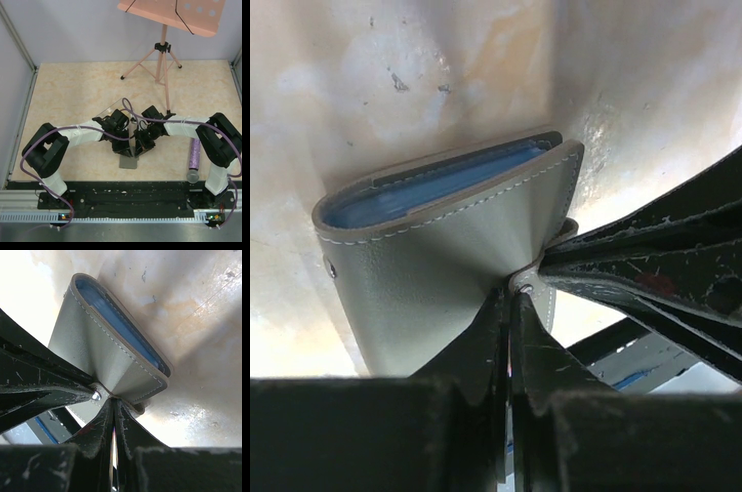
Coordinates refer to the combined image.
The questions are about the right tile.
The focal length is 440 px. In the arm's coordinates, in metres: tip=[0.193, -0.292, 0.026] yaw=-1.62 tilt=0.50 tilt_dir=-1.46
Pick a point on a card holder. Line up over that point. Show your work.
Card holder: pixel (445, 256)
Spot straight below the gripper: (480, 264)
Error right in the picture ≈ -0.019 m
Error up in the picture ≈ 0.030 m
Picture right, in the arm's axes = (cos(yaw), sin(yaw)) = (cos(-1.62), sin(-1.62)) = (-0.049, -0.999)
Picture up, in the arm's axes = (-sin(yaw), cos(yaw)) = (0.999, -0.049)
Move = error right * picture right + error up * picture up = -0.019 * (-0.049, -0.999) + 0.030 * (0.999, -0.049) = (0.031, 0.018) m
Goal = tip + move = (0.193, -0.292) + (0.031, 0.018) = (0.224, -0.274) m
Distance to move = sqrt(0.031^2 + 0.018^2) = 0.036 m
Lined up before moving (within 0.02 m)? 0.036 >= 0.02, so no
